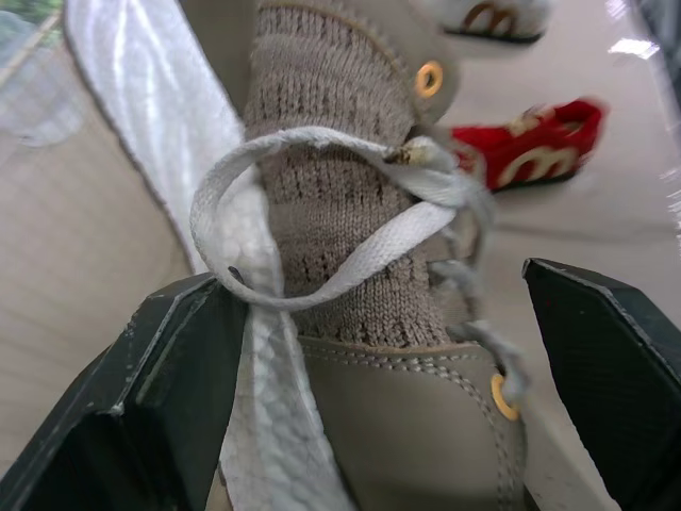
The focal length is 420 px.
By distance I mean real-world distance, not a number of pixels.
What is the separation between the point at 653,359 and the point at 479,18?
50.2 centimetres

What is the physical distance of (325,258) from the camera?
97 millimetres

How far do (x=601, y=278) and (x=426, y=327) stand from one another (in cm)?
3.7

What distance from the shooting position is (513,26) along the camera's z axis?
0.457m

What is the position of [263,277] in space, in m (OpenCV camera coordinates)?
(-0.020, 0.005, 0.102)

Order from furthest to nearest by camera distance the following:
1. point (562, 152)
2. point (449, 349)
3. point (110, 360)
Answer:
point (562, 152) > point (449, 349) > point (110, 360)

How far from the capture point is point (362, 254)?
0.091m

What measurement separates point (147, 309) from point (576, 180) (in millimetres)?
410

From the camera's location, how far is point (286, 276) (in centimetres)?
10.1

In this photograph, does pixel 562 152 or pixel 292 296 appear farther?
pixel 562 152

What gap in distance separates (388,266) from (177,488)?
56 millimetres

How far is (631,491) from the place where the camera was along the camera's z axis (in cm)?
6.8

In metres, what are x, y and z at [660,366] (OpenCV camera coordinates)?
(0.046, 0.016, 0.061)

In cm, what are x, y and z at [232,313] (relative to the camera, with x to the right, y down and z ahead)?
(-2.4, 1.2, 8.9)

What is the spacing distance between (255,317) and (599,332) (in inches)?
2.62

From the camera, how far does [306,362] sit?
97 millimetres

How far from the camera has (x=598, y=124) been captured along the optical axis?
0.347 metres

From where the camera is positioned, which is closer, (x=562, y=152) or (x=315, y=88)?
(x=315, y=88)

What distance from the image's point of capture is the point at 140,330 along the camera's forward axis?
0.216ft

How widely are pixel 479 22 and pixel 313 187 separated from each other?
47.0 cm

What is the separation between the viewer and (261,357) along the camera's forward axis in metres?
0.093

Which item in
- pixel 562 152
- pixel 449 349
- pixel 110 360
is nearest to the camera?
pixel 110 360

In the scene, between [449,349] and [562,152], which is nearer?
[449,349]
